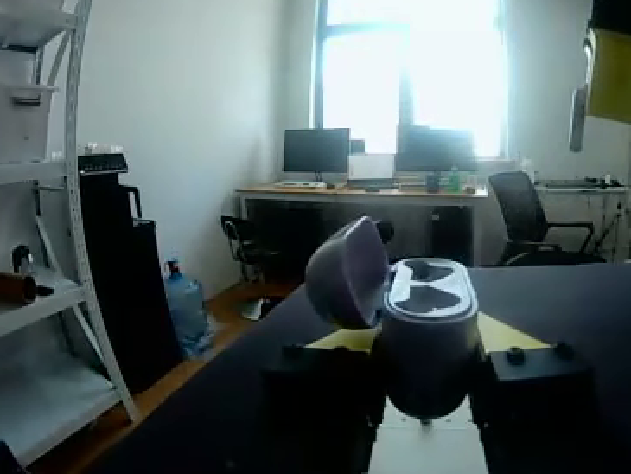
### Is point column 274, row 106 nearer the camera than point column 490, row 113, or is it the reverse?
Point column 490, row 113

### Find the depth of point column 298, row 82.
2.92 m

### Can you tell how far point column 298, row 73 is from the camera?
2.91 m

